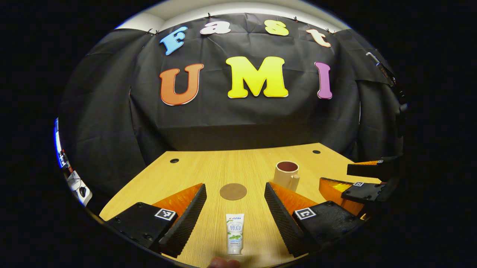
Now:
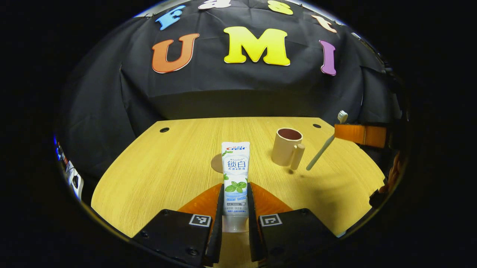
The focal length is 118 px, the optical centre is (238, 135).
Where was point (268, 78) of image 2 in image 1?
[269, 111]
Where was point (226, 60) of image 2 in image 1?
[229, 95]
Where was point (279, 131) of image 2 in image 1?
[278, 165]
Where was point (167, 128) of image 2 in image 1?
[177, 160]
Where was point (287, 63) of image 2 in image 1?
[286, 94]
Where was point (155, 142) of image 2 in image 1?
[166, 171]
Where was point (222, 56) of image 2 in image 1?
[226, 91]
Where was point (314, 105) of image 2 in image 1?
[313, 132]
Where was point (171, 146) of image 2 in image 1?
[182, 176]
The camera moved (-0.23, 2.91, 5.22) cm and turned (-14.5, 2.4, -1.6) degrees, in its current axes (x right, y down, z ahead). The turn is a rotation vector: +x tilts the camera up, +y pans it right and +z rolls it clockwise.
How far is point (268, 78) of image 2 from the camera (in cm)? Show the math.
In image 1: (269, 111)
Lens distortion: too large to triangulate
Depth: about 49.5 cm
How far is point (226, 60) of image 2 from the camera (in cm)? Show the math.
In image 1: (229, 95)
Lens distortion: too large to triangulate
Depth: about 45.8 cm
